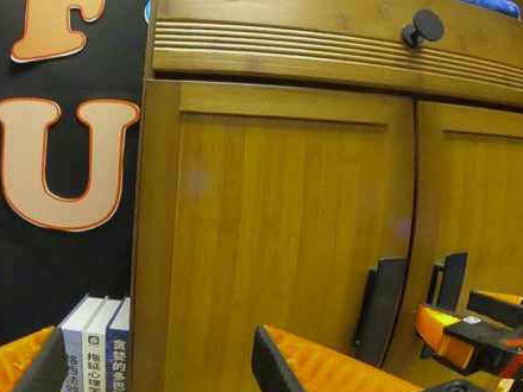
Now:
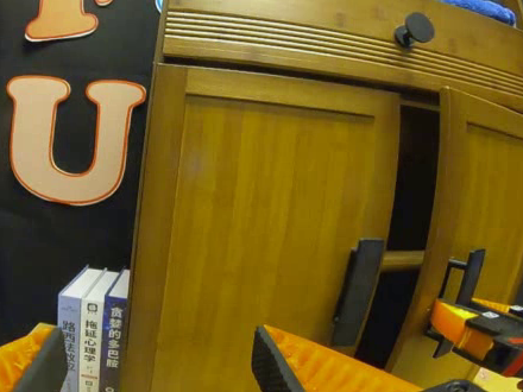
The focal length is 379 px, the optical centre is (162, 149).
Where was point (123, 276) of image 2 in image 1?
[124, 304]
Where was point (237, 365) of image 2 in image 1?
[247, 391]
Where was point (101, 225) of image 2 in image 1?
[100, 253]
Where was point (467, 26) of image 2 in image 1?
[474, 22]
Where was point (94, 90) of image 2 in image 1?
[85, 111]
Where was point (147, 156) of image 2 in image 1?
[143, 176]
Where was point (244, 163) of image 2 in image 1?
[248, 183]
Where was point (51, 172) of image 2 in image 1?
[45, 198]
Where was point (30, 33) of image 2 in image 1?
[16, 54]
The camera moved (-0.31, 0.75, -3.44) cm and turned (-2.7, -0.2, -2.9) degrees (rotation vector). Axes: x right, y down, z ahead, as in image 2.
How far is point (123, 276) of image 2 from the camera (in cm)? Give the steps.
Match in image 1: (124, 304)
Lens distortion: too large to triangulate
Estimated depth ≈ 60.9 cm
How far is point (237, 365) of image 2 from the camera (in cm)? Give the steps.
Match in image 1: (247, 391)
Lens distortion: too large to triangulate
Estimated depth ≈ 37.7 cm
